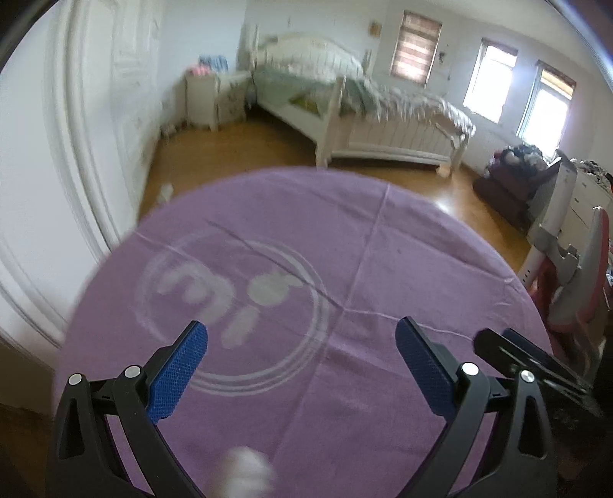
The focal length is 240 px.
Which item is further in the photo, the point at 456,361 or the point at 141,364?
the point at 141,364

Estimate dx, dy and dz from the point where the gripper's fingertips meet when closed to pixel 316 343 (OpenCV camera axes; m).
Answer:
(0.012, 0.032, 0.039)

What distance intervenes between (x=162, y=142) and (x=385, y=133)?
1.925 meters

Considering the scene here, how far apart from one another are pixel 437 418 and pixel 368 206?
266mm

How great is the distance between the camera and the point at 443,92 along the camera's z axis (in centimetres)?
255.9

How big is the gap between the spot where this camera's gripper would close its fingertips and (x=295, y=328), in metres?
0.050

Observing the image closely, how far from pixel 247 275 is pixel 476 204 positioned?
2.543 meters

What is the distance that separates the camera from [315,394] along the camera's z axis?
0.465 feet

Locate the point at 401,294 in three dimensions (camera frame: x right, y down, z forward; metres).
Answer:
(0.100, 0.039, 0.218)

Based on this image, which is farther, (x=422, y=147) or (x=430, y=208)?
(x=422, y=147)

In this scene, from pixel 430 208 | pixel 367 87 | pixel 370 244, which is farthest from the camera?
pixel 367 87

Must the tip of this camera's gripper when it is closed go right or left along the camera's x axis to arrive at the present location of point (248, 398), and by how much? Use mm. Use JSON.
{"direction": "left", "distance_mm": 34}

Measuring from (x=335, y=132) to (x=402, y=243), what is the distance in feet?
4.363

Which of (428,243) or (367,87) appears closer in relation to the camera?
(428,243)

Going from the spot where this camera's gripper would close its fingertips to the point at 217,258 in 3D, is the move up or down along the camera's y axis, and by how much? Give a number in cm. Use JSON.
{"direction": "up", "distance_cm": 3.2}

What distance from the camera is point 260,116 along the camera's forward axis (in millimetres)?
2493

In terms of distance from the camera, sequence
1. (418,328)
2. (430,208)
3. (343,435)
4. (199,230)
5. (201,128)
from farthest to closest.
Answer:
1. (201,128)
2. (430,208)
3. (199,230)
4. (343,435)
5. (418,328)

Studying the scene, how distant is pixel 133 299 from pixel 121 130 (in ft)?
2.960

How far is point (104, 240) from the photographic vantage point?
47.8cm

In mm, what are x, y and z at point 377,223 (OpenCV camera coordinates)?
(98, -41, 289)

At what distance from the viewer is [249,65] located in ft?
7.372

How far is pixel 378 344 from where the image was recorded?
17.6 centimetres

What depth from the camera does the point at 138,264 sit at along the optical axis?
18.1 cm

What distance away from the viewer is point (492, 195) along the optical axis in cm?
191.4

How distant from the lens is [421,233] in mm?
292

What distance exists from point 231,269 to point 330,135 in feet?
4.663

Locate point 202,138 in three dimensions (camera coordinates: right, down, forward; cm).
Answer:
(-90.2, -106.5, 183.9)
